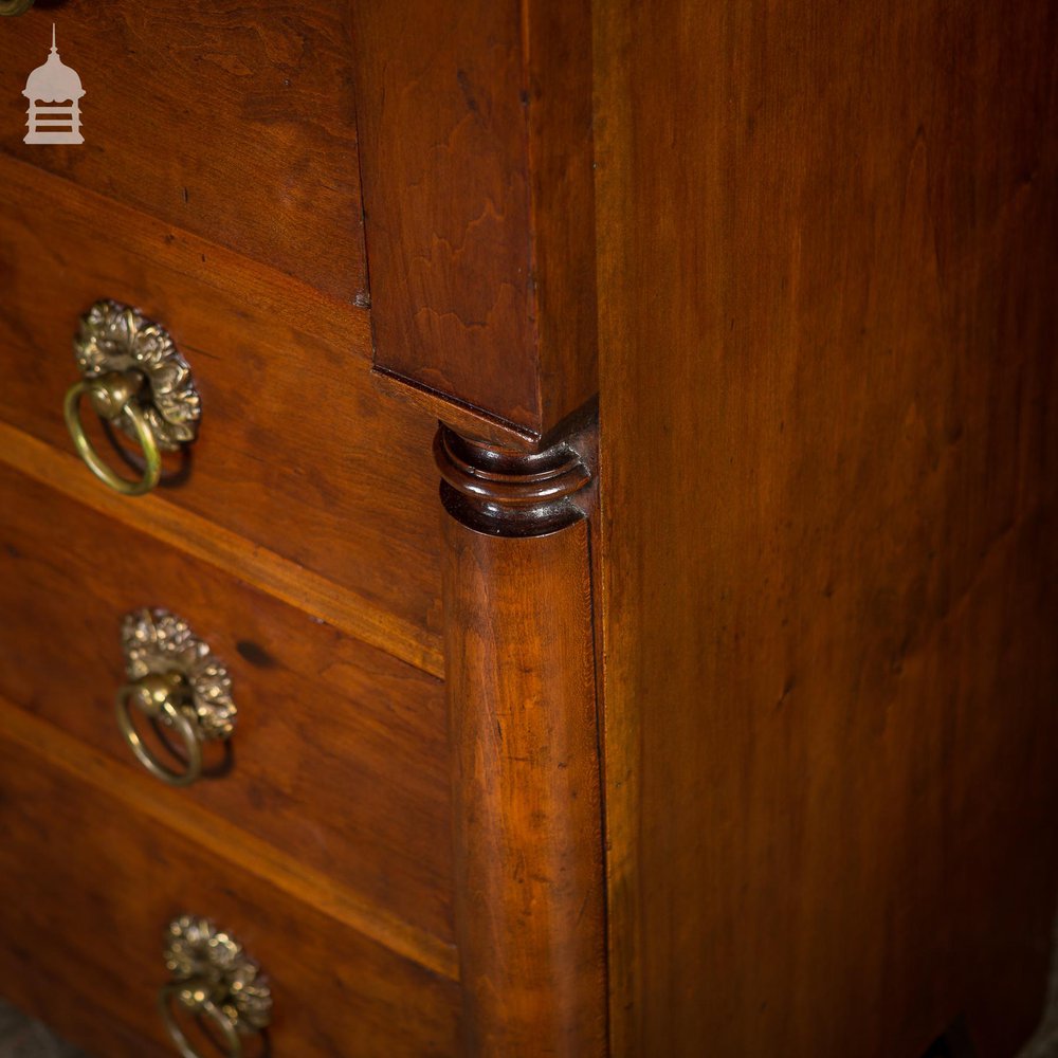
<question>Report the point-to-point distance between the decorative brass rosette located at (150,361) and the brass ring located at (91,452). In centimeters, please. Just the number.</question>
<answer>5</answer>
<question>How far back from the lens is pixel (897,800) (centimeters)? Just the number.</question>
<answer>131</answer>
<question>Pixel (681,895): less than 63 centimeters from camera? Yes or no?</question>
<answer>no</answer>
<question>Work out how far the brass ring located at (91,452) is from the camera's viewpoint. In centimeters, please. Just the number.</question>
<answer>116</answer>
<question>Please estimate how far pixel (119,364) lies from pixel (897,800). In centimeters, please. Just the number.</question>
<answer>40</answer>
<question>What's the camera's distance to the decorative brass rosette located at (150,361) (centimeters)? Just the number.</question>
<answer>114</answer>
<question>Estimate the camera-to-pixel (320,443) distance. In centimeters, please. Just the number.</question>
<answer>110</answer>
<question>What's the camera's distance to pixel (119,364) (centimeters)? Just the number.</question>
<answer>115</answer>
